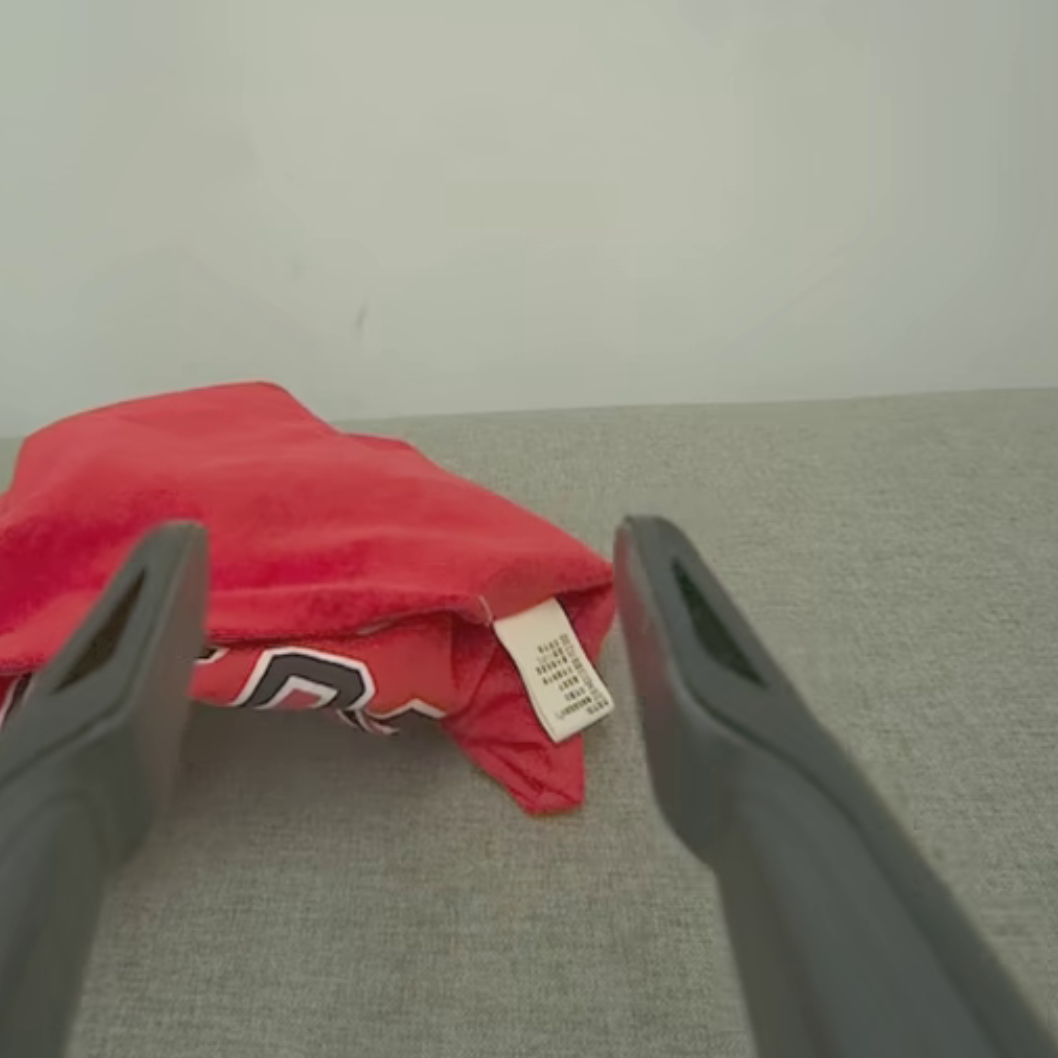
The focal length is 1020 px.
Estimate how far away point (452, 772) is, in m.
0.27
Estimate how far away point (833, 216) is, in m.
0.58
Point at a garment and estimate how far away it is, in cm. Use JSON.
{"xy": [375, 557], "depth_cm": 24.7}
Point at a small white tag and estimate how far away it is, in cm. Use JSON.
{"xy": [571, 699], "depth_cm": 25.6}
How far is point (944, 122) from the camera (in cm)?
55.3
